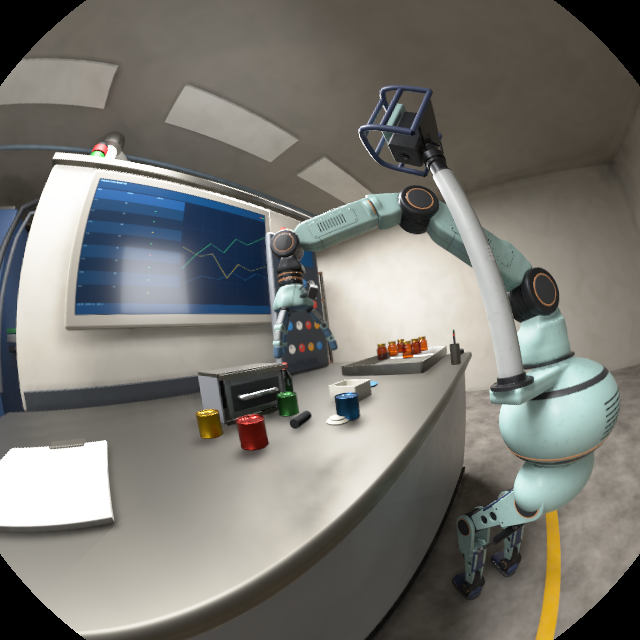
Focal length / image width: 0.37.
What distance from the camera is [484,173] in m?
2.319

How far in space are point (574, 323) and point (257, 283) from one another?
3883 mm

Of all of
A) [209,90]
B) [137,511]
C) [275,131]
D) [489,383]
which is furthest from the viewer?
[489,383]

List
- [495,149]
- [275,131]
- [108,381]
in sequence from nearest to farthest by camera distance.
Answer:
[108,381]
[275,131]
[495,149]

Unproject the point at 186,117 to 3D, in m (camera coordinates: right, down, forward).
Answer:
(-1.104, -1.674, 1.245)

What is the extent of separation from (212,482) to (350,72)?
2.329 m

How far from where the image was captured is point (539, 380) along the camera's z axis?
290mm

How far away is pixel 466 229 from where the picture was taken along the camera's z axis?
38.6 cm

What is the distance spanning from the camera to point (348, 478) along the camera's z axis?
0.292m

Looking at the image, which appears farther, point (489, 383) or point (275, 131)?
point (489, 383)

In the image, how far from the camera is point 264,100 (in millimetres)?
1325

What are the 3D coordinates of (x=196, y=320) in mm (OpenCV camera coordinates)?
(-615, 2, 1083)

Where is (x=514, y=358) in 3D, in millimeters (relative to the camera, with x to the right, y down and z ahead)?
(336, 66, 313)

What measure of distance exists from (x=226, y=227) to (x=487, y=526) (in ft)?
5.901

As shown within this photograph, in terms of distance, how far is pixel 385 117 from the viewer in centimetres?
40.9

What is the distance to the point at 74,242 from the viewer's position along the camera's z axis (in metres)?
0.612

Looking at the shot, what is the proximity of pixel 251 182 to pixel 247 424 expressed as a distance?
2833 millimetres

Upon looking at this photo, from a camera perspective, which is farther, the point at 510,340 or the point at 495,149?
the point at 495,149

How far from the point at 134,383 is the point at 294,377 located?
90.8 cm

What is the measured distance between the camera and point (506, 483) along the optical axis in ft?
2.982

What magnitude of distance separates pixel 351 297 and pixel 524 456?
4102mm

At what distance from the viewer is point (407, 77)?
110.7 centimetres

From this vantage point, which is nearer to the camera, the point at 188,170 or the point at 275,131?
the point at 275,131
